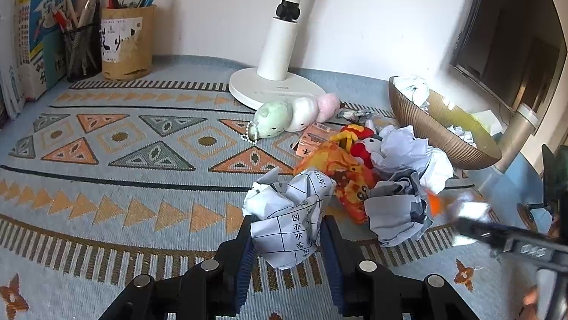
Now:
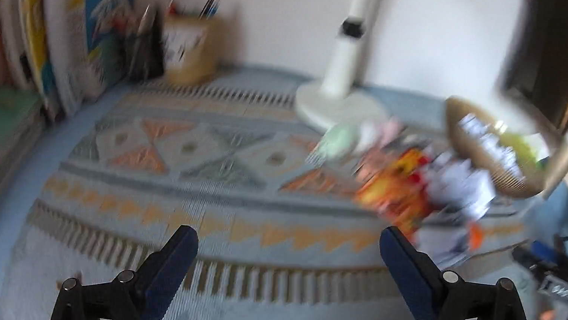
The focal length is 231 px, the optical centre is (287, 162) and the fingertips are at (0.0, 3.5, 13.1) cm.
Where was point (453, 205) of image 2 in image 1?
[401, 173]
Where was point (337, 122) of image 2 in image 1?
[272, 100]
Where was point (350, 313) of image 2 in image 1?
[298, 299]
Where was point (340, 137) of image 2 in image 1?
[274, 112]
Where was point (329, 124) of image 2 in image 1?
[263, 103]
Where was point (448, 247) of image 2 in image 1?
[403, 217]
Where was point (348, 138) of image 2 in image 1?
[283, 114]
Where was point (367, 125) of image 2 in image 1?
[302, 100]
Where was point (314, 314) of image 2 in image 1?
[257, 304]
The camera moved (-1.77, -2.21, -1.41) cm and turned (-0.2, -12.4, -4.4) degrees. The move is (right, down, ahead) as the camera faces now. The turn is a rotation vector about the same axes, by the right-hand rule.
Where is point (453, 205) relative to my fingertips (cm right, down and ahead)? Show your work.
Same point in image 1: (401, 173)
Lens distortion: too large to triangulate
Estimated depth: about 16.7 cm
Right of the camera: about 15.1 cm
Down from the camera: about 3.9 cm
Offset = (right, down, depth) - fingertips = (15.1, 3.9, 16.7) - (0.0, 3.5, 13.1) = (15.1, 0.4, 3.6) cm
Between the fingers? no
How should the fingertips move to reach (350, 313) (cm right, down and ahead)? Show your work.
Same point in image 1: (298, 299)
Lens distortion: too large to triangulate
Estimated depth: about 13.9 cm
Right of the camera: about 4.6 cm
Down from the camera: about 11.0 cm
Offset = (right, down, depth) - fingertips = (4.6, 11.0, 13.9) - (0.0, 3.5, 13.1) = (4.6, 7.5, 0.8) cm
Between the fingers? no
